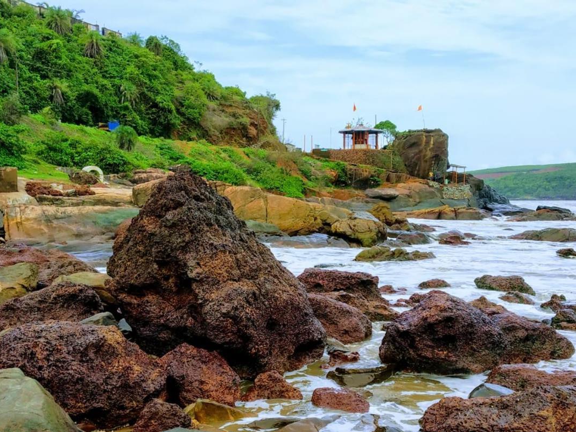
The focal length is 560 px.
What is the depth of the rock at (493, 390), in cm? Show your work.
Endpoints: (469, 392), (512, 391)
Actual span ≈ 31.7 cm
Apparent span = √((512 - 469)² + (392 - 391)²) = 43 px
Distance from the camera = focal length · actual span / apparent span = 560 · 31.7 / 43 = 412.8 cm
